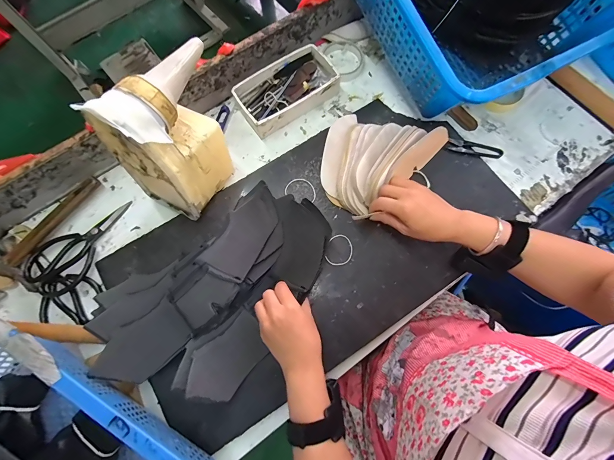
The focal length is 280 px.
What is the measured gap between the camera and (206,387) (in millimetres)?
371

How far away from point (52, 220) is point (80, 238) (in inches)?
2.55

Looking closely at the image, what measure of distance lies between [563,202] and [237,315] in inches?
23.04

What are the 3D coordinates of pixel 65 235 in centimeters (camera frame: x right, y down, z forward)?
(-42.6, 0.9, 49.7)

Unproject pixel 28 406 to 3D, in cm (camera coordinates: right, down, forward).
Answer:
(-37.8, 24.0, 38.3)

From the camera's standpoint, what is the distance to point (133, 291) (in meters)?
0.441

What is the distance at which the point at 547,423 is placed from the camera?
0.677 feet

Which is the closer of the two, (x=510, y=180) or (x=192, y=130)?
(x=192, y=130)

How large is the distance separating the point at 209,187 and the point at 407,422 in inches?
16.25

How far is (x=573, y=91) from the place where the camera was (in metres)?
0.550

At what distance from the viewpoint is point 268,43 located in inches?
20.57

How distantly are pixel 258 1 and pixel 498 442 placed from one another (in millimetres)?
2279

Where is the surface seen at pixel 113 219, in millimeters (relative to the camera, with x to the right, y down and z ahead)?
(-344, -18, 503)

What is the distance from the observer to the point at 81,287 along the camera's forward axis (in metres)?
0.471

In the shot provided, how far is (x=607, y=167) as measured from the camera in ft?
1.696

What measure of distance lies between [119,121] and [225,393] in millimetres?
359

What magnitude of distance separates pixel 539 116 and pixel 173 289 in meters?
0.724

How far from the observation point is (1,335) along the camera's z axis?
1.023 feet

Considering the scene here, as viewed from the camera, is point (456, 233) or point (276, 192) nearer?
point (456, 233)

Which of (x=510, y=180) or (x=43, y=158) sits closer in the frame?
(x=43, y=158)

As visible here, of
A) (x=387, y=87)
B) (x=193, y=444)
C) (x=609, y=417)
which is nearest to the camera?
(x=609, y=417)

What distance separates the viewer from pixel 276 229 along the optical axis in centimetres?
45.1

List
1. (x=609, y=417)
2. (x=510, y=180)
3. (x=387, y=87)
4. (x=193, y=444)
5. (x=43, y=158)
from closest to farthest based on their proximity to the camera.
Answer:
(x=609, y=417)
(x=193, y=444)
(x=43, y=158)
(x=510, y=180)
(x=387, y=87)
